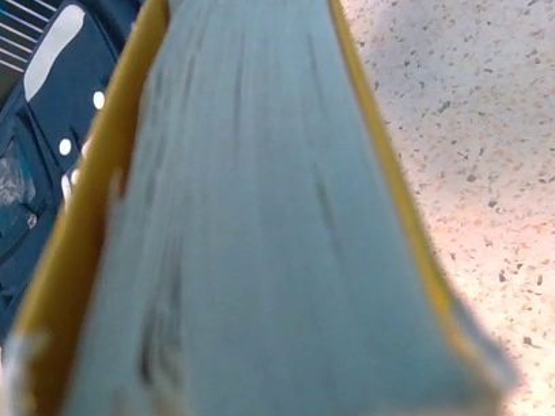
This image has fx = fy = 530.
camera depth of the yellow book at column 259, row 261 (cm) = 7.0
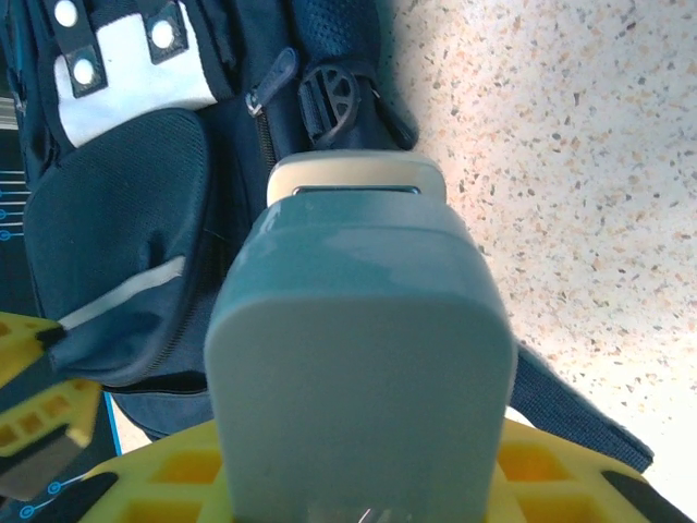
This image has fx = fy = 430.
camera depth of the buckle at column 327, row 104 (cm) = 18.7
